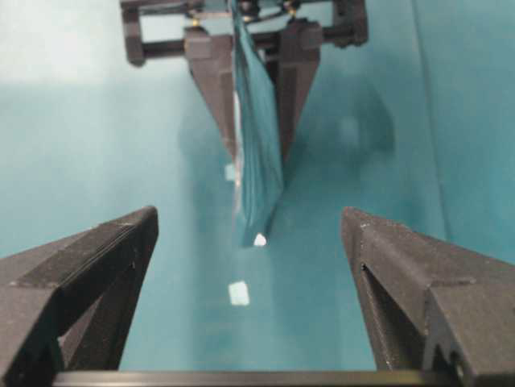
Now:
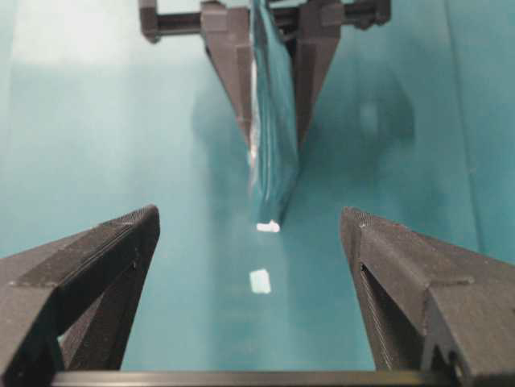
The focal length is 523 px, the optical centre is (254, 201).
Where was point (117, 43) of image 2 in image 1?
[101, 62]
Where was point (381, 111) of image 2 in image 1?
[360, 125]
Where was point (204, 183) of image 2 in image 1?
[190, 199]
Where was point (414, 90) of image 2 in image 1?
[392, 104]
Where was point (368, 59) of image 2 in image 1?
[348, 74]
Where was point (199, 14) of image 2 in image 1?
[183, 41]
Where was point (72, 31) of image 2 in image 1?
[55, 51]
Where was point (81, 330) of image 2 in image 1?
on the gripper
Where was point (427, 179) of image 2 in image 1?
[406, 190]
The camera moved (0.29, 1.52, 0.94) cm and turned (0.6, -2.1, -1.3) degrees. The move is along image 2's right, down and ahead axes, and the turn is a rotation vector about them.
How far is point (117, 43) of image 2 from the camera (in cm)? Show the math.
Match in image 1: (101, 62)
Lens distortion: small
Corrected for the turn = (101, 62) rotated by (-0.6, 2.1, 1.3) degrees = (125, 66)
Disparity in y = 66 - 43 = 23 px
Pixels from centre = 66 - 201 = -135 px
Depth = (focal length × move down - pixels from centre × move ahead) / disparity = (523 × 1.52 - (-135) × 0.94) / 23 = (794.96 - (-126.9)) / 23 = 921.86 / 23 = 40.1 cm
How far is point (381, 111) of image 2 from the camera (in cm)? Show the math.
Match in image 1: (360, 125)
Lens distortion: small
Corrected for the turn = (360, 125) rotated by (-0.6, 2.1, 1.3) degrees = (382, 133)
Disparity in y = 133 - 111 = 22 px
Pixels from centre = 133 - 201 = -68 px
Depth = (focal length × move down - pixels from centre × move ahead) / disparity = (523 × 1.52 - (-68) × 0.94) / 22 = (794.96 - (-63.92)) / 22 = 858.88 / 22 = 39.0 cm
